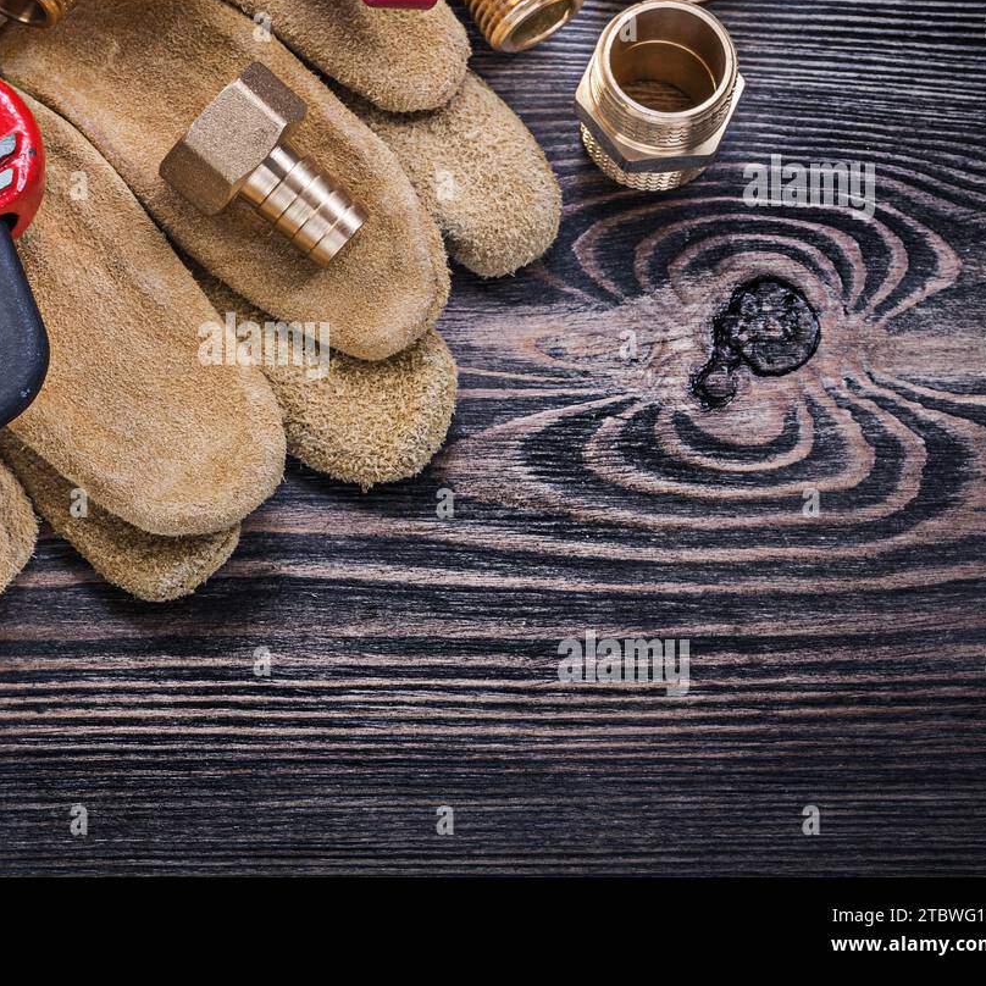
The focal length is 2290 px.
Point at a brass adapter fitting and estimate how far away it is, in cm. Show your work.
Position in the image: (261, 166)
Endpoints: (204, 110), (344, 245)
Apparent size = sqrt((344 - 204)^2 + (245 - 110)^2) = 194 px
Actual size ≈ 3.4 cm
Depth = focal length * actual size / apparent size = 2290 * 3.4 / 194 = 40.1 cm
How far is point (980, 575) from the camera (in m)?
0.425
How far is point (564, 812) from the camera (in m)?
0.419
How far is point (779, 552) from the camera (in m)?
0.425
